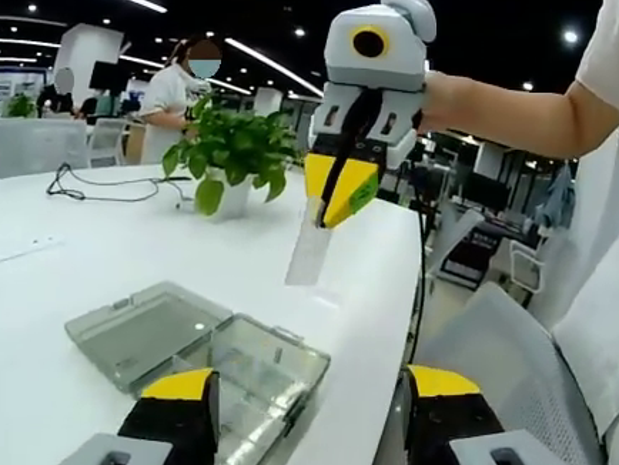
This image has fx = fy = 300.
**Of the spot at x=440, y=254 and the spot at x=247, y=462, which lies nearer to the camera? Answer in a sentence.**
It looks like the spot at x=247, y=462 is nearer.

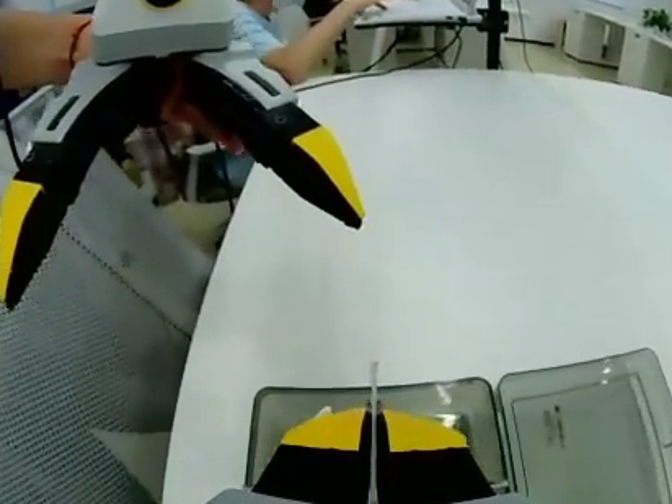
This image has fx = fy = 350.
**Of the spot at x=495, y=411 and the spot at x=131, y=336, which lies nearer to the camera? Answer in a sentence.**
It looks like the spot at x=495, y=411 is nearer.

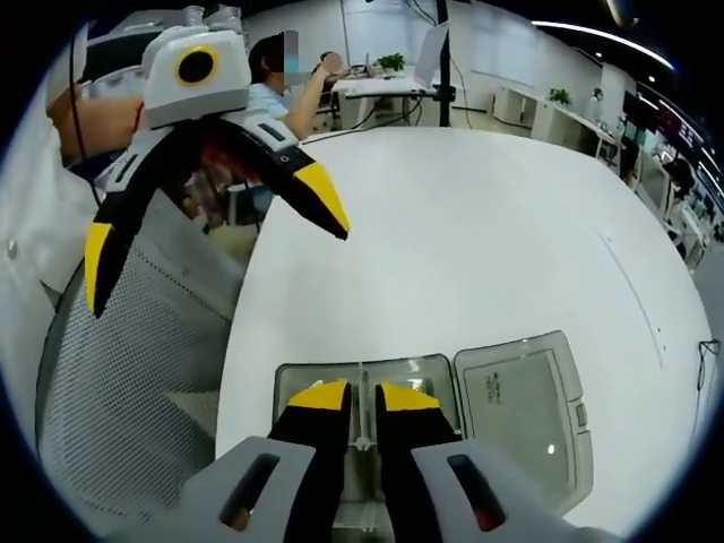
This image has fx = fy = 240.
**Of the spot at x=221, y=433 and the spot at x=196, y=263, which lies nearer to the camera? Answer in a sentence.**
It looks like the spot at x=221, y=433 is nearer.

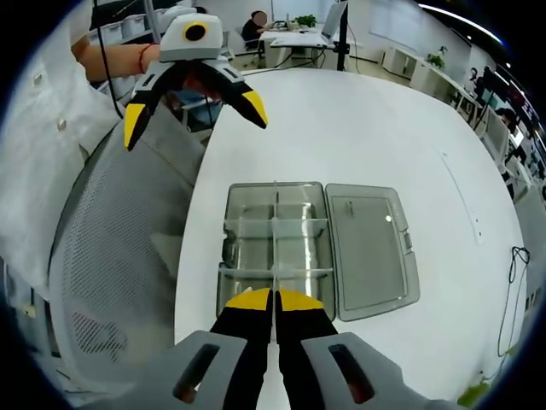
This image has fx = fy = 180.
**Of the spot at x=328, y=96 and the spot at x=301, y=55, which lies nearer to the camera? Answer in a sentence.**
It looks like the spot at x=328, y=96 is nearer.

